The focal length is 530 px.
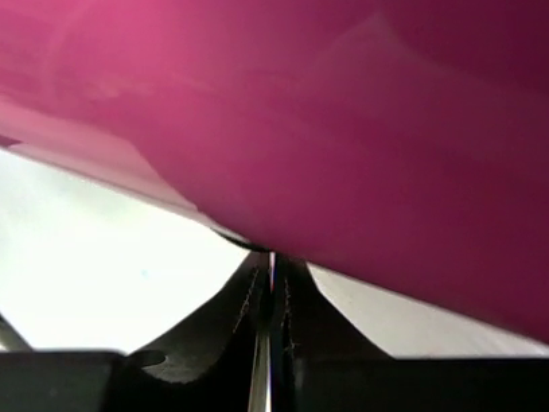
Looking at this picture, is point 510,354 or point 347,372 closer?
point 347,372

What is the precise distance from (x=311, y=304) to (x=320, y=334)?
14 millimetres

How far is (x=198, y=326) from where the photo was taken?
89 mm

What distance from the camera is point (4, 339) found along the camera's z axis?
29.9cm

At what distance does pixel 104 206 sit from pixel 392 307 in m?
0.155

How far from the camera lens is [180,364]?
7.2 centimetres

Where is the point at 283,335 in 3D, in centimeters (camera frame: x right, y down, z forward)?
(0.1, 2.1, 8.7)

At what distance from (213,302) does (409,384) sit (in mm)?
73

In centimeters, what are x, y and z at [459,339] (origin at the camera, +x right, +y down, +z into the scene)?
(8.0, 5.8, 22.8)

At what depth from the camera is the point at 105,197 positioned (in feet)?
0.924

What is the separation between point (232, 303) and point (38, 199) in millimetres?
230

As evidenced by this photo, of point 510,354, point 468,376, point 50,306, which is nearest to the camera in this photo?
point 468,376

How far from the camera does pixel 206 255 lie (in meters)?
0.263

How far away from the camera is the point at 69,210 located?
0.288 meters

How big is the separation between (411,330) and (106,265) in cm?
15.6

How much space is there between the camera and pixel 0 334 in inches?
11.80

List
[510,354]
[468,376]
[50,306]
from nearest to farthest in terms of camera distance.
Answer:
[468,376] → [510,354] → [50,306]

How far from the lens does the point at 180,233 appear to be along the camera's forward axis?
267 mm

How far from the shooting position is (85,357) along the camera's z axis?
0.112ft

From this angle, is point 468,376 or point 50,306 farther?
point 50,306

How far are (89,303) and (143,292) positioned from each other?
0.033m

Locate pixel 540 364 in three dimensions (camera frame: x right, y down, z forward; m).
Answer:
(0.017, 0.010, 0.033)

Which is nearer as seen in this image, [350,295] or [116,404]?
[116,404]
